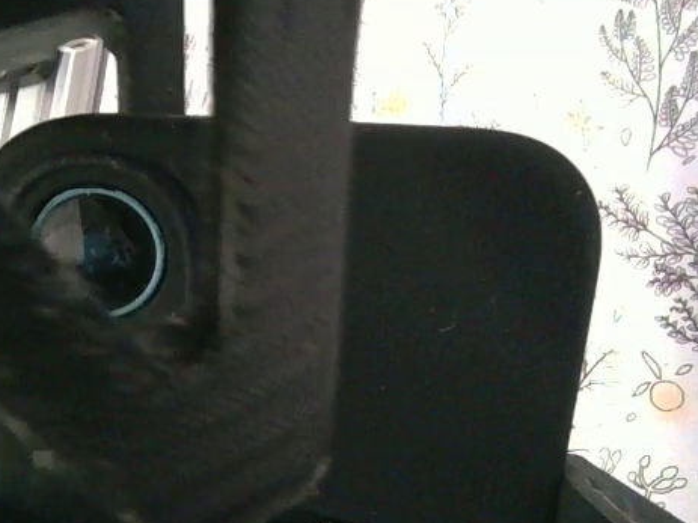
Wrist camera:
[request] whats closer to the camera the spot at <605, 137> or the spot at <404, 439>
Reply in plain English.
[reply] Comparing how far the spot at <605, 137> and the spot at <404, 439> are from the camera, the nearer is the spot at <404, 439>.
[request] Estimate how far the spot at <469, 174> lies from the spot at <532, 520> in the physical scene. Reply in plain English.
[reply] Taking depth into account, the spot at <532, 520> and the spot at <469, 174> are 4.6 centimetres apart.
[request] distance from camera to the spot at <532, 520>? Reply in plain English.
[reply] The spot at <532, 520> has a depth from the camera of 8.8 centimetres.
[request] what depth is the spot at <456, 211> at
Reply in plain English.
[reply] Relative to the camera, the spot at <456, 211> sits at a depth of 8.1 centimetres.
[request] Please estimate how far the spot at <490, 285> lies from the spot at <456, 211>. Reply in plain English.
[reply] In the real scene, the spot at <490, 285> and the spot at <456, 211> are separated by 1.0 centimetres, point to point.
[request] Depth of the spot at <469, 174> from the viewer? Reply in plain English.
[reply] The range from the camera to the spot at <469, 174> is 8.1 centimetres.
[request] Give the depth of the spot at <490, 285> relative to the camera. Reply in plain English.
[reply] The spot at <490, 285> is at a depth of 8.2 centimetres.
